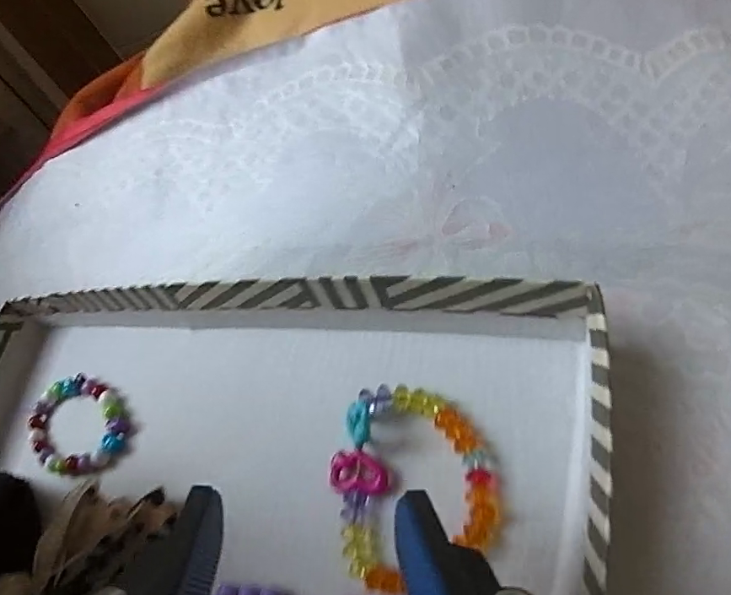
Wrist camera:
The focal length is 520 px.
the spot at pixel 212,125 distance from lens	0.27 m
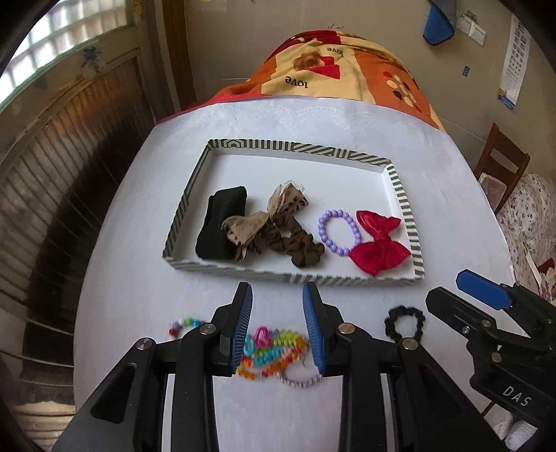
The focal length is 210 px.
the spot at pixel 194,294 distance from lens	0.24 m
